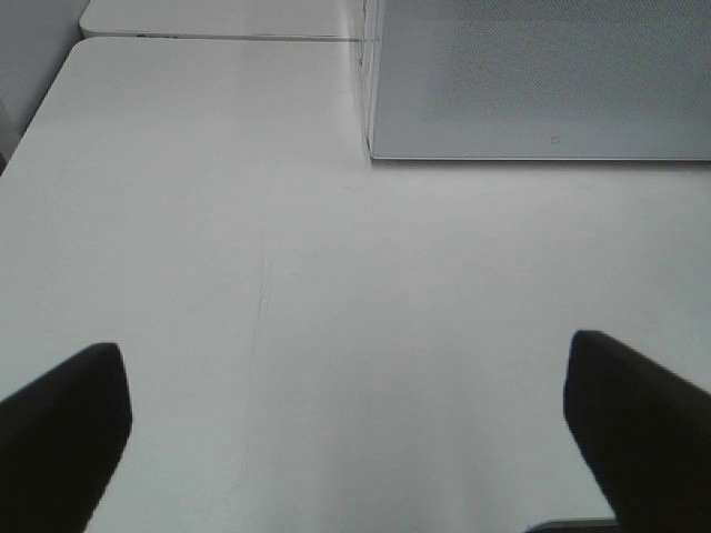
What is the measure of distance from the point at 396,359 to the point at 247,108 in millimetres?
341

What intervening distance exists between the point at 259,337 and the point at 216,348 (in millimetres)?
32

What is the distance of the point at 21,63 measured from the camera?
586mm

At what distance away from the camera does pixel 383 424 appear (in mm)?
363

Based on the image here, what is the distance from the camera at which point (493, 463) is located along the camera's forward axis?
1.141ft

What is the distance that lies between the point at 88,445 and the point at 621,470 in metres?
0.099

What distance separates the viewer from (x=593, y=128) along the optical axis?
0.506m

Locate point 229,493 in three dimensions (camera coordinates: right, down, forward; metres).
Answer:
(-0.075, 0.152, 0.333)

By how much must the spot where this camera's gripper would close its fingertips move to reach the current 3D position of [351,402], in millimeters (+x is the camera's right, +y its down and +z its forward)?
(-1, 77, 253)

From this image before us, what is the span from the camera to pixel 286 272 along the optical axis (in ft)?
1.469

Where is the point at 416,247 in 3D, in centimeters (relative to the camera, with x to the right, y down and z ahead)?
(5.4, 0.4, 46.9)

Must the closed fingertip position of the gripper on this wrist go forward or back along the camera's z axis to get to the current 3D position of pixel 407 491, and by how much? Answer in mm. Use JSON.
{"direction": "forward", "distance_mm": 215}

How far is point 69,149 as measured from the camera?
1.803 feet

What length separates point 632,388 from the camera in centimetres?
9.7

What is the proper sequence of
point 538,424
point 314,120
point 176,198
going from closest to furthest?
point 538,424 < point 176,198 < point 314,120

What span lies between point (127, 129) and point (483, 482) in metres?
0.472

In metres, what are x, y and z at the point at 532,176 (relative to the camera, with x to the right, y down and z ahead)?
(0.172, -0.064, 0.528)

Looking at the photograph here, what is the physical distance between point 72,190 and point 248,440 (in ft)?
0.992

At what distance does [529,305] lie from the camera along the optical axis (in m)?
0.428

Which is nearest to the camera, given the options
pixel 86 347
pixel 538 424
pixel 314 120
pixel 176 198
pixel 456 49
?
pixel 538 424

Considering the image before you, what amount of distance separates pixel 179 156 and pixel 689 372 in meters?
0.472

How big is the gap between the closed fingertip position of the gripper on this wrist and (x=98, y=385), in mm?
51

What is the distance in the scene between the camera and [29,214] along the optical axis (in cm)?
48.9

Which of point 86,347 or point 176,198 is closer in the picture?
point 86,347

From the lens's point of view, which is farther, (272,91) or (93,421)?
(272,91)

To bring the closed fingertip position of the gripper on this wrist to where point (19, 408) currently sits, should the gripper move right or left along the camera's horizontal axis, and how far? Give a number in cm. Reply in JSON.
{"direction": "left", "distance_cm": 5.4}
